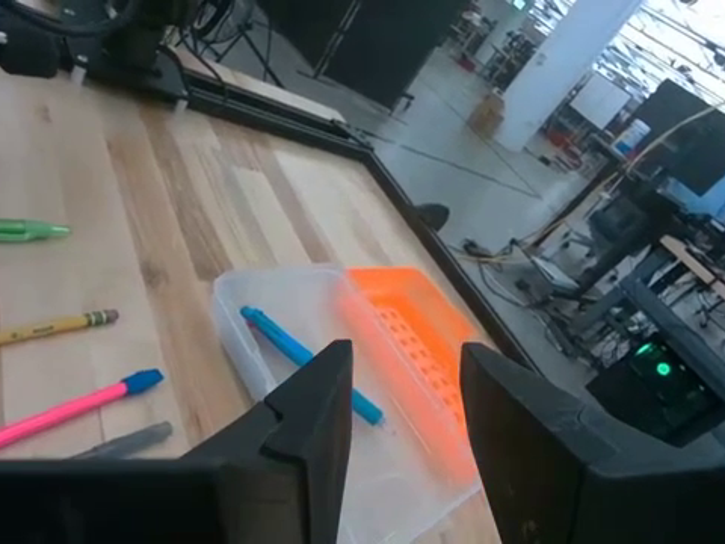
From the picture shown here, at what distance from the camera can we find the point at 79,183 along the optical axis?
1.285 feet

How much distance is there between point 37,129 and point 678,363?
2.844 m

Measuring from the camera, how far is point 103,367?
11.40 inches

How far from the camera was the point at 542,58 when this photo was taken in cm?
492.6

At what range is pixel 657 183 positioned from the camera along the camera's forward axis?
9.492 feet

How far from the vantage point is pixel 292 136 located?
69.4cm

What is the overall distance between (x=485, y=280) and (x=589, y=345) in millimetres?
794

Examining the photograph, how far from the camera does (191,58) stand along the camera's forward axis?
0.652 metres

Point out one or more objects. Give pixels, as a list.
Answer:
- blue pen [304,357]

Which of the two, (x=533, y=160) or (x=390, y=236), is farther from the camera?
(x=533, y=160)

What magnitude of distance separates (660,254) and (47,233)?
3261 mm

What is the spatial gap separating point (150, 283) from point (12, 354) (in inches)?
4.18

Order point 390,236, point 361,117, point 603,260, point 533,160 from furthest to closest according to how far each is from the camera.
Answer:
1. point 533,160
2. point 361,117
3. point 603,260
4. point 390,236

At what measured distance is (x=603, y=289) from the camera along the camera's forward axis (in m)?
3.336

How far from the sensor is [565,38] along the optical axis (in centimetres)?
480.3

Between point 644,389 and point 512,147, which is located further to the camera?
point 512,147

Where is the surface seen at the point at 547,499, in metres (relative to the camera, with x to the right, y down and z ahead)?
(0.026, 0.032, 0.068)

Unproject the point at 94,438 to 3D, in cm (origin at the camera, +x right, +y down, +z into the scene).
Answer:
(-14.2, 8.8, 25.7)
